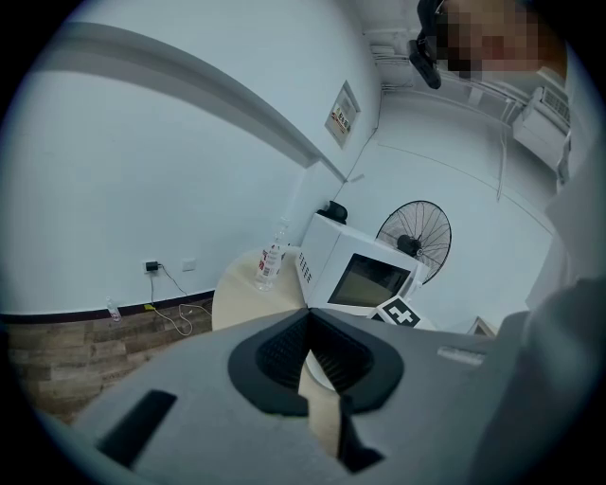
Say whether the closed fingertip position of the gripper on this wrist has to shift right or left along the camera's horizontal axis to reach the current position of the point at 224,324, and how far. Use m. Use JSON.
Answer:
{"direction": "left", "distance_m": 0.181}

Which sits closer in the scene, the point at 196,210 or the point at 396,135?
the point at 196,210

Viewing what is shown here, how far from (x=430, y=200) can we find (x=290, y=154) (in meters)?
1.566

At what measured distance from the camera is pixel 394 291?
44.5 cm

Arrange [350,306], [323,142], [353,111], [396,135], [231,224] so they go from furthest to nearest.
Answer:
[396,135] > [353,111] > [323,142] > [231,224] > [350,306]

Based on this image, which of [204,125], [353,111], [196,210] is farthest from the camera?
[353,111]

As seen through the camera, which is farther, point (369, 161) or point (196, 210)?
point (369, 161)

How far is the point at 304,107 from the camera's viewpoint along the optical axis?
0.778m

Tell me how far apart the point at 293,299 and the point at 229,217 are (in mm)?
804

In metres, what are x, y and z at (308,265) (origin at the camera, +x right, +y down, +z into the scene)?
(0.006, 0.085, 0.475)

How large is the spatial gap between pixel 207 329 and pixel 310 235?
1005 millimetres

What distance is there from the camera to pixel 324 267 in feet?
1.203

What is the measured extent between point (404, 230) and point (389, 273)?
2.890 ft

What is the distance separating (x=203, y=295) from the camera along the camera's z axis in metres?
0.990

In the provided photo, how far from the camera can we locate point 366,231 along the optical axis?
66.08 inches

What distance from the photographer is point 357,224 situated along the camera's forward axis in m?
1.743

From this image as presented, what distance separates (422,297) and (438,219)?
0.918 m

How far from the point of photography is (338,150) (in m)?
1.308

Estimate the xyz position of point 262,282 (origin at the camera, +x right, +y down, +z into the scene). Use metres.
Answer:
(-0.131, 0.127, 0.409)

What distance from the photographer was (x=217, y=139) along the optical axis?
64.2cm

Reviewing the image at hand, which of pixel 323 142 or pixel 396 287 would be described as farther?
pixel 323 142

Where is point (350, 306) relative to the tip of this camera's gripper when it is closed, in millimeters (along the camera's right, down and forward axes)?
(131, 153, 303)

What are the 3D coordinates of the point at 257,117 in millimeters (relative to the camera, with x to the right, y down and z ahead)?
(-322, -802, 739)

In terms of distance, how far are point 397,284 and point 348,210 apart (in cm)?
148.4

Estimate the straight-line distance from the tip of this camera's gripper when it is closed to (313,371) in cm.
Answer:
23.2

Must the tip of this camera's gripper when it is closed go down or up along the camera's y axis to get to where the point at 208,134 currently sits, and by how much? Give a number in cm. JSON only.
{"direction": "up", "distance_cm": 63.7}

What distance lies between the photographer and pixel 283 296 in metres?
0.422
